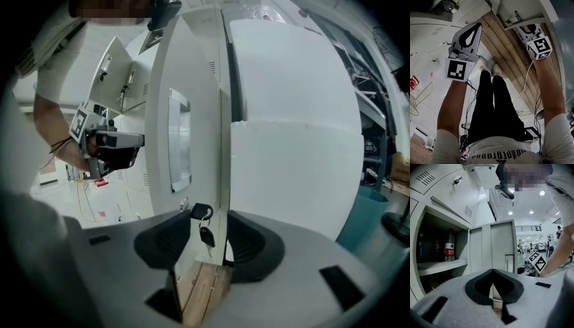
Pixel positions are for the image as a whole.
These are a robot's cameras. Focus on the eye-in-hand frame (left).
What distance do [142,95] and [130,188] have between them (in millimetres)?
518

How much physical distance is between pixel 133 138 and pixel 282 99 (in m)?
0.359

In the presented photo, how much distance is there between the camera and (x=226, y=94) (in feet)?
0.902

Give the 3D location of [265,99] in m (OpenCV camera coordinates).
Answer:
(0.148, -0.168, 0.204)

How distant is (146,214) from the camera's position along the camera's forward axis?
47.2cm

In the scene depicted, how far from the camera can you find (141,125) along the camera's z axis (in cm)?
38.7

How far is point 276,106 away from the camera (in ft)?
0.656

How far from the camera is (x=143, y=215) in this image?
0.484 meters

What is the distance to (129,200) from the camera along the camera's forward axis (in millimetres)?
500

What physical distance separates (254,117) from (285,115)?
8.3 cm

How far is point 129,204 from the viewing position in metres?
0.509

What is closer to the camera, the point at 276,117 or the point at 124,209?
the point at 276,117

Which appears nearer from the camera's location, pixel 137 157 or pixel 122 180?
pixel 137 157

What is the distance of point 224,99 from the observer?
0.916ft

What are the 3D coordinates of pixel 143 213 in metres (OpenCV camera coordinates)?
(-0.390, 0.304, 0.478)

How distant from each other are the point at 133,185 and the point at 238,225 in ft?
1.976

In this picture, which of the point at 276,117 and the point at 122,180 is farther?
the point at 122,180
